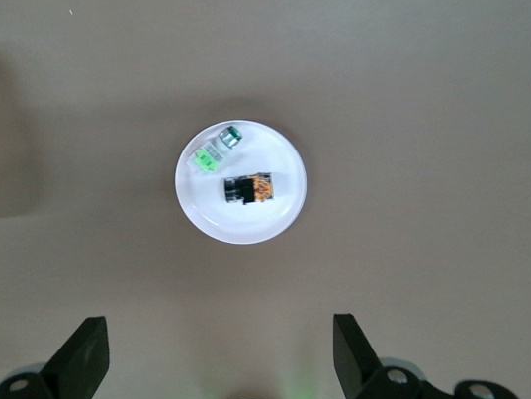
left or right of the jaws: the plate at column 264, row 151 Right, no doubt.
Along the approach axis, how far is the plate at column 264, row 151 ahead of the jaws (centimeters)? I'd say 38.5cm.
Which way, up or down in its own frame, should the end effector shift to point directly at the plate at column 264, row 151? It's up in the gripper's frame.
